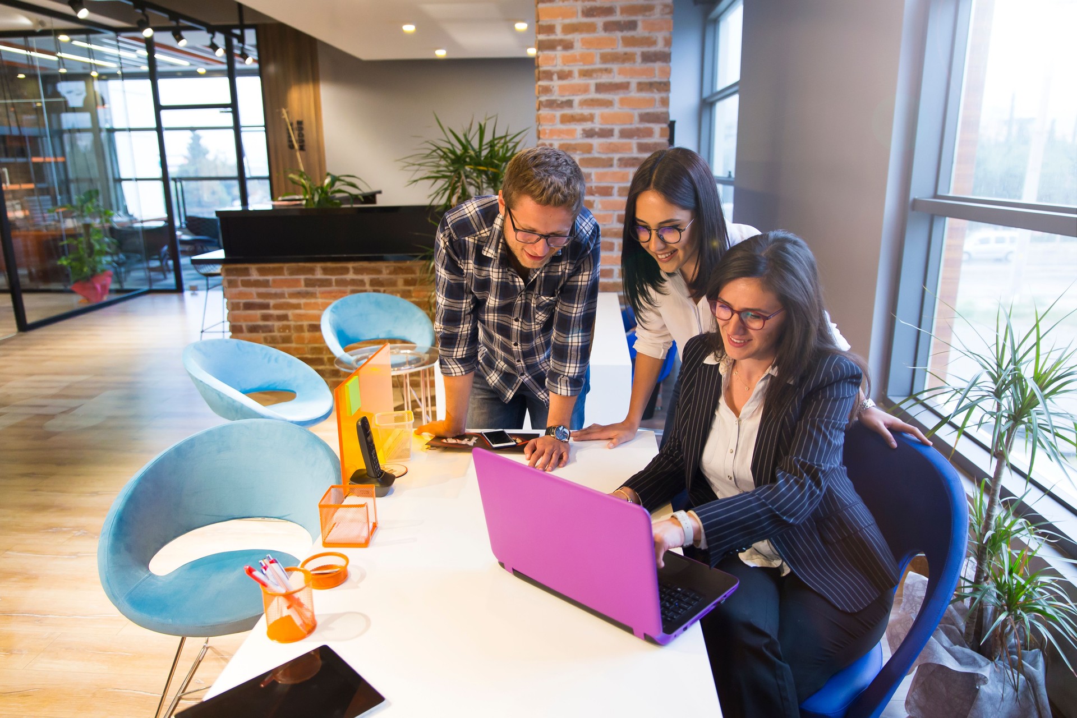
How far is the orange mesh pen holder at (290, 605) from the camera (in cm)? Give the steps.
Endpoints: (288, 567), (288, 642)
Physical size ≈ 12.7 cm
Size in the image = 642 − 567 = 75 px
Focal length ≈ 700 px
Depth = focal length × physical size / size in the image = 700 × 12.7 / 75 = 118.5 cm
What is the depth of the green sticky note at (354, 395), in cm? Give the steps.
Endpoints: (352, 376), (355, 412)
Physical size ≈ 8.5 cm
Size in the image = √((355 − 352)² + (412 − 376)²) = 36 px
Depth = focal length × physical size / size in the image = 700 × 8.5 / 36 = 165.3 cm
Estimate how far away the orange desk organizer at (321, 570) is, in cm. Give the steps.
Endpoints: (299, 565), (348, 565)
Physical size ≈ 9.1 cm
Size in the image = 348 − 299 = 49 px
Depth = focal length × physical size / size in the image = 700 × 9.1 / 49 = 130.0 cm
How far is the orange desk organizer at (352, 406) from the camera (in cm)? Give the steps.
Endpoints: (385, 344), (342, 483)
Physical size ≈ 35.9 cm
Size in the image = √((385 − 342)² + (483 − 344)²) = 145 px
Depth = focal length × physical size / size in the image = 700 × 35.9 / 145 = 173.3 cm
